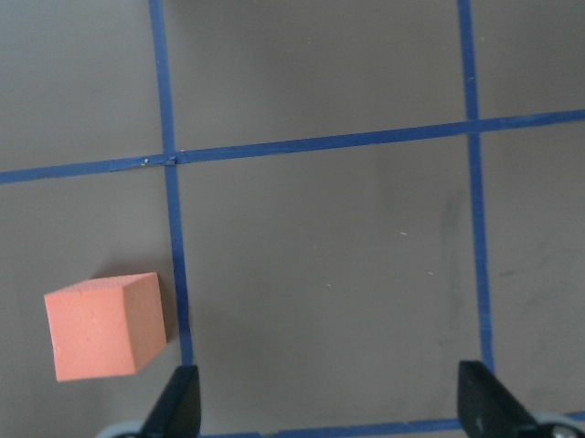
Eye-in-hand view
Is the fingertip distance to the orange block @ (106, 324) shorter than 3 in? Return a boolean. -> false
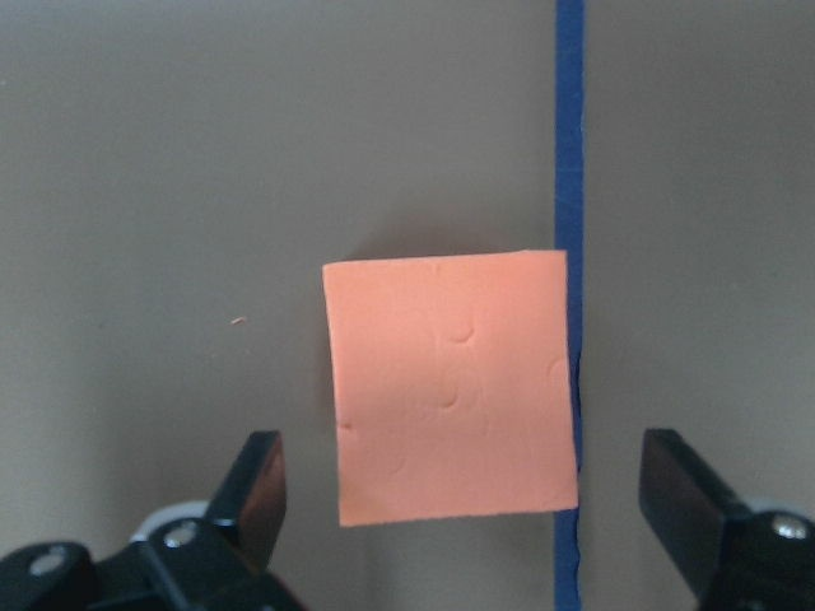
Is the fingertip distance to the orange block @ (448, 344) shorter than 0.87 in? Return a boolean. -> false
